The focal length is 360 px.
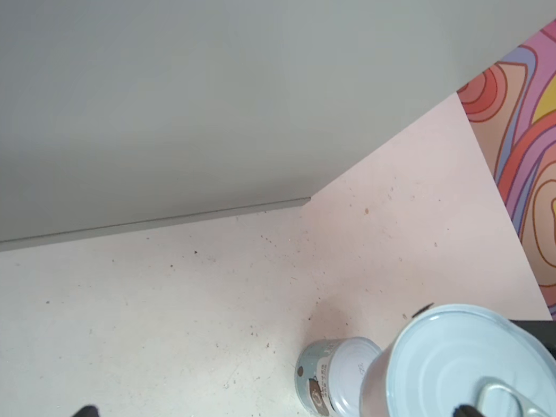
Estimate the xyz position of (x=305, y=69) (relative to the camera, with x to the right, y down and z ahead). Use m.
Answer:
(0.013, -0.063, 0.176)

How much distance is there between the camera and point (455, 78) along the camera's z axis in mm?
230

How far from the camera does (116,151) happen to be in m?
0.197

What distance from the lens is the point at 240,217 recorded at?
0.394 metres

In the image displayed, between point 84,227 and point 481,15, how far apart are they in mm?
306

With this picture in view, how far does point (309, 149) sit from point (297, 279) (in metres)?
0.174

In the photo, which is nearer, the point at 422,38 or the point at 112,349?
the point at 422,38

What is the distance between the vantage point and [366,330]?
0.421 meters

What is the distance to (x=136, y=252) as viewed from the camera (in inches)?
13.15

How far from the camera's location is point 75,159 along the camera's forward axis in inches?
7.60

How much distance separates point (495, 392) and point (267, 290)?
0.845ft

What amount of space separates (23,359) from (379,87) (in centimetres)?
31.9

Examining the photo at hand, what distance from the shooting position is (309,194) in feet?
1.335

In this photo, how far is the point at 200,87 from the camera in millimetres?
166

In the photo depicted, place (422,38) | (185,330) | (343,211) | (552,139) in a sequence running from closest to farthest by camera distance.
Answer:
(422,38) < (185,330) < (343,211) < (552,139)

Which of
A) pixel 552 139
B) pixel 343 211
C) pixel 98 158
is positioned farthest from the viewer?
pixel 552 139

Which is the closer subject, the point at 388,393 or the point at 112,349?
the point at 388,393

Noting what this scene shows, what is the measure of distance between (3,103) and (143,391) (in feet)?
0.808

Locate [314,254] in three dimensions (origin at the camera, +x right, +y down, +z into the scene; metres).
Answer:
(0.043, 0.051, 0.423)

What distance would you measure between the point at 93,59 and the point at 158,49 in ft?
0.077

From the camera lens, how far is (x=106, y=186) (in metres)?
0.236

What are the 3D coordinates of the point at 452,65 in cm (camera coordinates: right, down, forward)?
(10.2, -7.8, 21.3)
